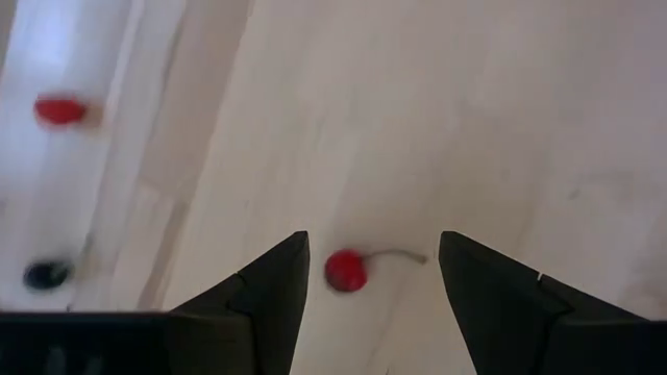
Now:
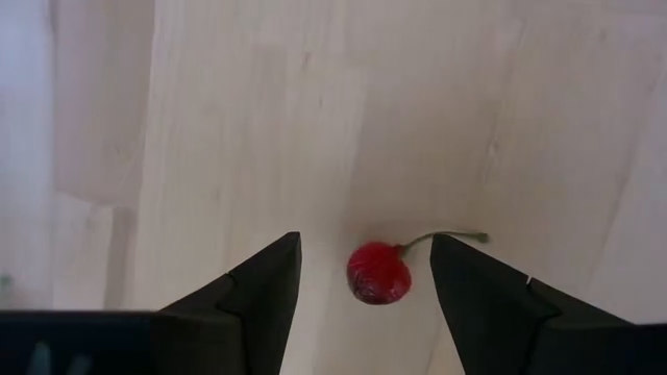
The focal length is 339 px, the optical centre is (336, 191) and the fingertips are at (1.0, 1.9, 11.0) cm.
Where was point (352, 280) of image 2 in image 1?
[328, 272]
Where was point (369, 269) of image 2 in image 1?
[339, 269]
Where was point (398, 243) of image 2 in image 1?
[364, 253]
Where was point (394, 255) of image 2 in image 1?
[358, 261]
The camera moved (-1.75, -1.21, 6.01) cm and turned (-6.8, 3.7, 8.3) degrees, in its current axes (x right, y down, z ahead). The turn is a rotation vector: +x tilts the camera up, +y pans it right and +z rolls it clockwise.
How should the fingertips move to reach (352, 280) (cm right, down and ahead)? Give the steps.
Match in image 1: (328, 272)
Lens distortion: small
With the camera's turn undone = (328, 272) rotated by (6.8, -3.7, -8.3) degrees = (315, 233)
Shift in y = 233 - 280 = -47 px
Pixels from centre = 233 - 191 = 42 px
Depth = (focal length * move down - pixels from centre * move ahead) / shift = (339 * (-1.21) - 42 * 6.01) / (-47) = (-410.19 - 252.42) / (-47) = -662.61 / (-47) = 14.1 cm
Right of the camera = (x - centre x) * depth / focal length = (352 - 336) * 14.1 / 339 = 0.7 cm
Down from the camera = (y - centre y) * depth / focal length = (280 - 191) * 14.1 / 339 = 3.7 cm
From the fingertips = (right, down, depth) - fingertips = (0.7, 3.7, 14.1) - (1.0, 1.9, 11.0) = (-0.3, 1.8, 3.1) cm
Between the fingers? no
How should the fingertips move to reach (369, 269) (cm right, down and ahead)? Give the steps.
Match in image 1: (339, 269)
Lens distortion: small
With the camera's turn undone = (339, 269) rotated by (6.8, -3.7, -8.3) degrees = (325, 228)
Shift in x = 325 - 369 = -44 px
Pixels from centre = 325 - 336 = -11 px
Depth = (focal length * move right - pixels from centre * move ahead) / shift = (339 * (-1.75) - (-11) * 6.01) / (-44) = (-593.25 - (-66.11)) / (-44) = -527.14 / (-44) = 12.0 cm
Right of the camera = (x - centre x) * depth / focal length = (369 - 336) * 12.0 / 339 = 1.2 cm
Down from the camera = (y - centre y) * depth / focal length = (269 - 191) * 12.0 / 339 = 2.8 cm
From the fingertips = (right, down, depth) - fingertips = (1.2, 2.8, 12.0) - (1.0, 1.9, 11.0) = (0.2, 0.9, 1.0) cm
Between the fingers? maybe
